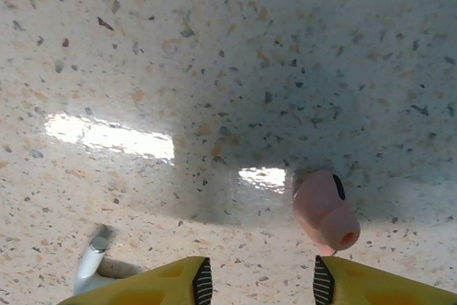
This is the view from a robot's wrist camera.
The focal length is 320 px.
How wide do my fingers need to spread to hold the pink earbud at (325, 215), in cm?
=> Around 1.6cm.
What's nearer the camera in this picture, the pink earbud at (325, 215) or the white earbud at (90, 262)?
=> The pink earbud.
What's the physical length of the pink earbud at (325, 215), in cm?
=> Around 2.4cm.
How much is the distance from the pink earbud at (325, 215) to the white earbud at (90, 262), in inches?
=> Around 3.2in.
